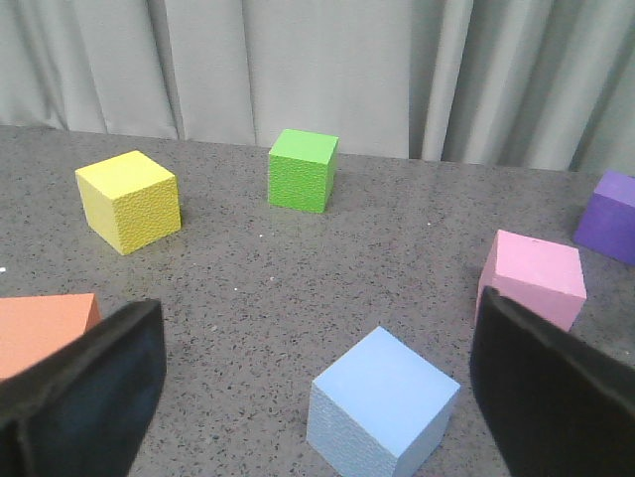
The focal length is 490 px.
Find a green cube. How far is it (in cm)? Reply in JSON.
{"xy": [303, 158], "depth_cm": 47.5}
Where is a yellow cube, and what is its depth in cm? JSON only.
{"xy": [129, 193], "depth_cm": 40.6}
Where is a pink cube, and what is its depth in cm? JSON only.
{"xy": [534, 272], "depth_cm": 36.1}
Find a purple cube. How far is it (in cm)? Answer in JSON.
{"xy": [605, 231], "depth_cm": 47.3}
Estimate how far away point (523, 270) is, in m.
0.362
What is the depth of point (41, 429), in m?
0.064
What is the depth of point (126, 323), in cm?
8.9
